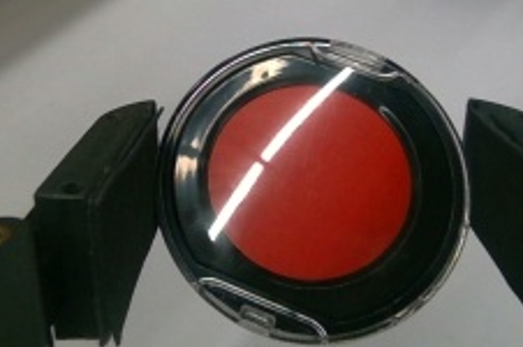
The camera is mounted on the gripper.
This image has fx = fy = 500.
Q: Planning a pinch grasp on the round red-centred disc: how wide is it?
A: 3.4 centimeters
